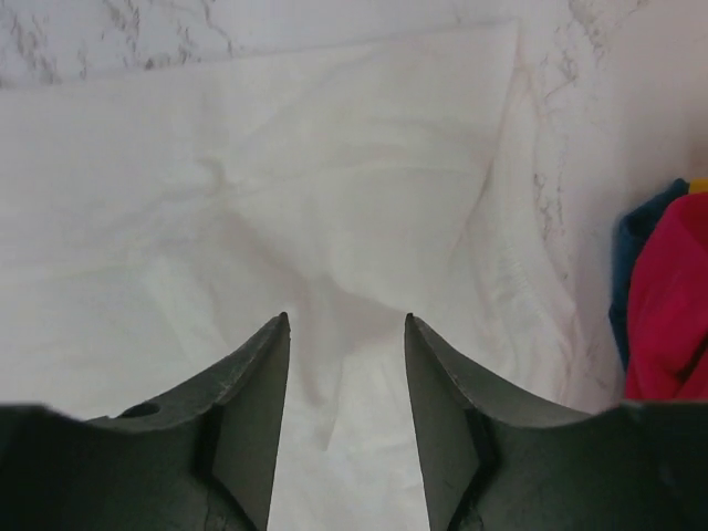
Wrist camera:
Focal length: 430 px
Quick one: depth of pixel column 289, row 498? Round it.
=> 26 centimetres
Which has more distance from the camera: pixel column 561, row 80 or pixel column 115, row 143?
=> pixel column 561, row 80
For my depth test, please say which of pixel column 533, row 342 and pixel column 85, row 201 is the farther object.
=> pixel column 533, row 342
Please estimate how far pixel column 533, row 342 lies from pixel column 456, row 386. Round it.
=> 22 centimetres
how about pixel column 110, row 32, is it farther than 50 centimetres from the camera
=> nope
